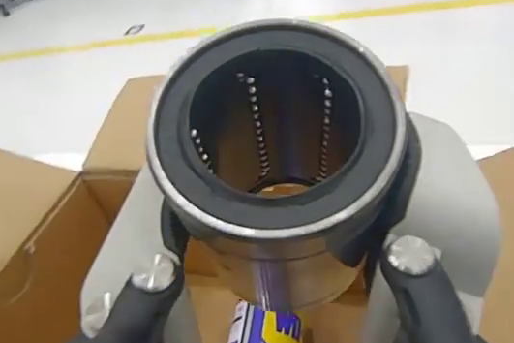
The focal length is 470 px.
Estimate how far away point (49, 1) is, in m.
3.917
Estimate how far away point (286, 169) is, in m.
0.133
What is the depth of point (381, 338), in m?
0.087
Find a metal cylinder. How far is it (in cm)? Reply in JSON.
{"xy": [276, 141], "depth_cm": 12.3}
